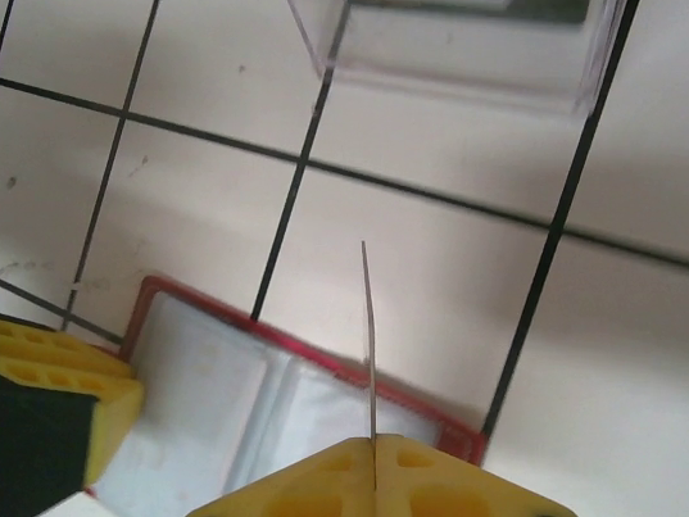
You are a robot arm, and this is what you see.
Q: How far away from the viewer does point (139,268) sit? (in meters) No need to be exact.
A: around 0.23 m
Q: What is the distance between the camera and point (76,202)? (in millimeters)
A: around 251 mm
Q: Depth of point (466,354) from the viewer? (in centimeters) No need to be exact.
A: around 17 cm
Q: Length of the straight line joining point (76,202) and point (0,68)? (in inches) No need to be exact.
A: around 4 in
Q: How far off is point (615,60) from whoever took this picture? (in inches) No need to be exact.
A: around 6 in
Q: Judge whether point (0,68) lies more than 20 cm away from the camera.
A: yes
